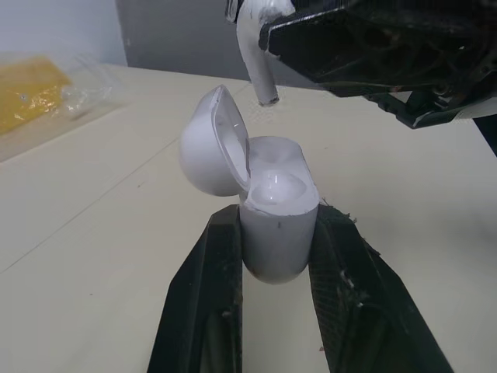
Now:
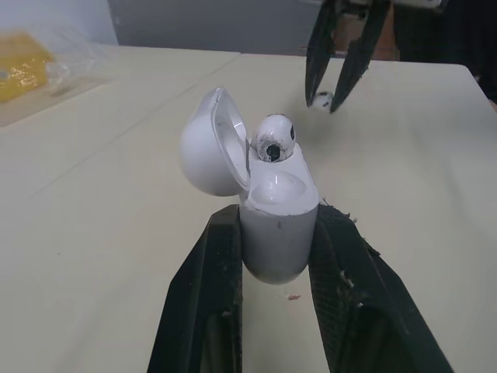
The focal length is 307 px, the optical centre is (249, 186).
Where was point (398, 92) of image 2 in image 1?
[402, 130]
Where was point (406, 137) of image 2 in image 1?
[412, 177]
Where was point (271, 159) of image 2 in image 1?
moved
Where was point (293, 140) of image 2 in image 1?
moved
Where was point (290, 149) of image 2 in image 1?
moved
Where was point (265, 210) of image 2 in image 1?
moved
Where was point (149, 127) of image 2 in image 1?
[167, 158]
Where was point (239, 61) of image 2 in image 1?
[249, 91]
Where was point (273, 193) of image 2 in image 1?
moved
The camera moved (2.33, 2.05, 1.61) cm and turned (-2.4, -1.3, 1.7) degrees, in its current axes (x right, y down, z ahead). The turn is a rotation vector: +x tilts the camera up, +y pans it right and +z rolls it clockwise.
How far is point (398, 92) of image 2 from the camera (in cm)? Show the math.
Match in image 1: (402, 130)
Lens distortion: small
With the camera's turn undone = (402, 130) rotated by (2.4, 1.3, -1.7) degrees = (410, 111)
Shift in y = 111 - 92 = 19 px
Pixels from centre = 111 - 186 = -75 px
Depth = (focal length * move down - pixels from centre * move ahead) / shift = (307 * 2.05 - (-75) * 1.61) / 19 = (629.35 - (-120.75)) / 19 = 750.1 / 19 = 39.5 cm
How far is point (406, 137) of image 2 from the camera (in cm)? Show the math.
Match in image 1: (412, 177)
Lens distortion: small
With the camera's turn undone = (412, 177) rotated by (2.4, 1.3, -1.7) degrees = (421, 159)
Shift in y = 159 - 137 = 22 px
Pixels from centre = 159 - 186 = -27 px
Depth = (focal length * move down - pixels from centre * move ahead) / shift = (307 * 2.05 - (-27) * 1.61) / 22 = (629.35 - (-43.47)) / 22 = 672.82 / 22 = 30.6 cm
